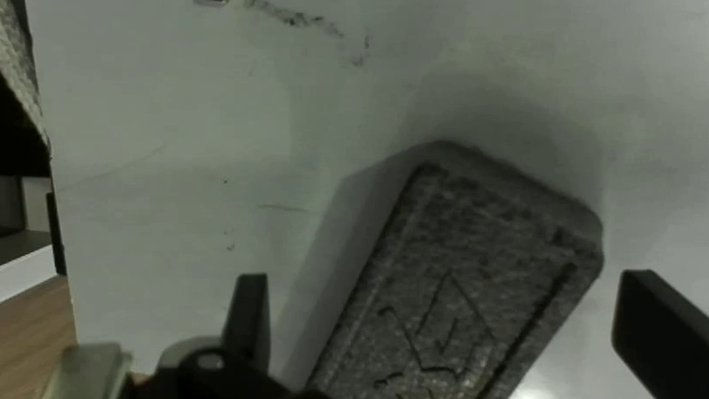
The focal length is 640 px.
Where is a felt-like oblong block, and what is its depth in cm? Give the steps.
Location: (457, 291)
Edge pixels: (367, 260), (543, 348)
Span in the image = √((543 - 367)² + (348 - 260)²) = 197 px
Actual span ≈ 5.0 cm
Depth = focal length × actual span / span in the image = 640 × 5.0 / 197 = 16.2 cm
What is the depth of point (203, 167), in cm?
20.9
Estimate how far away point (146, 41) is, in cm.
20.3
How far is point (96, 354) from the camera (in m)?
0.110
